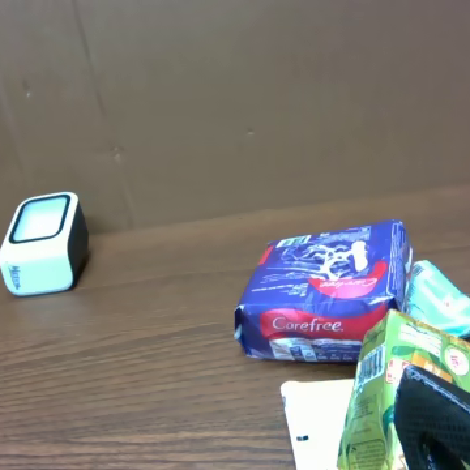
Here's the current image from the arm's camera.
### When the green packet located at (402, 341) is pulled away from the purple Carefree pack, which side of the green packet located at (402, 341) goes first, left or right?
right

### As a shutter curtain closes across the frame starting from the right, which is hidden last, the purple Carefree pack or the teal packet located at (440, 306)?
the purple Carefree pack

